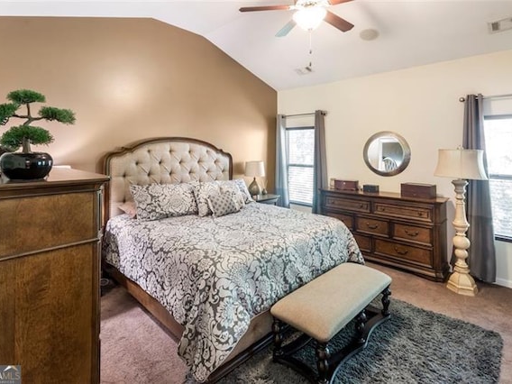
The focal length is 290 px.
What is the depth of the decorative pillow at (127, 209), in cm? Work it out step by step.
Edges: (119, 204), (136, 215)
True span ≈ 22.9 cm
Span in pixels = √((136 − 119)² + (215 − 204)²) = 20 px
Depth = focal length × true span / span in pixels = 290 × 22.9 / 20 = 332.1 cm
